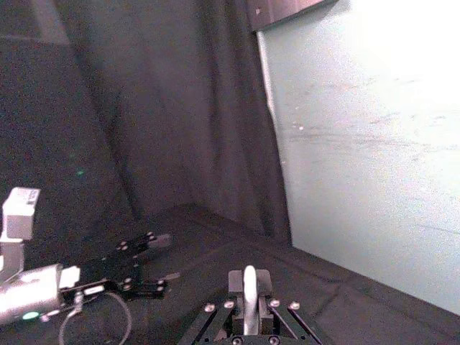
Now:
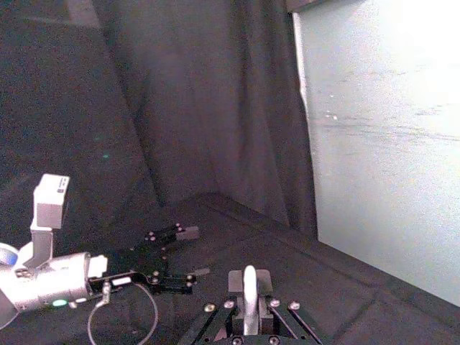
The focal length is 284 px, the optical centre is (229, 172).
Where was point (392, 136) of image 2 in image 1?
[352, 144]
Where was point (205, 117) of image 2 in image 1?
[178, 130]
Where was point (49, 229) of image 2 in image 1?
[19, 241]
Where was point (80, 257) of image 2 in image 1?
[51, 269]
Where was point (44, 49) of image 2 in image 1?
[13, 66]
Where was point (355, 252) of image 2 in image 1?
[326, 255]
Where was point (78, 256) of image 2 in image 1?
[50, 268]
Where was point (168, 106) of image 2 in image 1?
[141, 120]
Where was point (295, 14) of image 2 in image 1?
[259, 32]
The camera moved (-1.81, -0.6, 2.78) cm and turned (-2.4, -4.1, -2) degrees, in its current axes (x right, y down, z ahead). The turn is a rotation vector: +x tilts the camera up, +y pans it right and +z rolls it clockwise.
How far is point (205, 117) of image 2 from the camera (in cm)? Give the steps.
In image 1: (178, 130)
Lens distortion: small
Corrected for the turn = (178, 130) rotated by (2.4, 4.1, 2) degrees = (200, 117)
Shift in x = 200 − 205 = -5 px, too small to triangulate
Estimated depth ≈ 84.9 cm
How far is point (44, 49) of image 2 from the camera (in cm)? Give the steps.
In image 1: (13, 66)
Lens distortion: small
Corrected for the turn = (13, 66) rotated by (2.4, 4.1, 2) degrees = (44, 51)
Shift in y = 51 − 49 = 2 px, too small to triangulate
Estimated depth ≈ 64.5 cm
